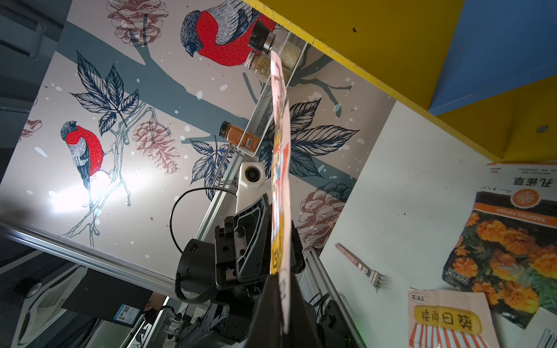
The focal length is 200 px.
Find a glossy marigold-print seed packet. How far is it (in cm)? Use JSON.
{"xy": [502, 262], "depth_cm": 23.2}
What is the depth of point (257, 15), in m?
0.58
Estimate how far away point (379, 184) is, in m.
0.50
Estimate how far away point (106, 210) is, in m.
0.61
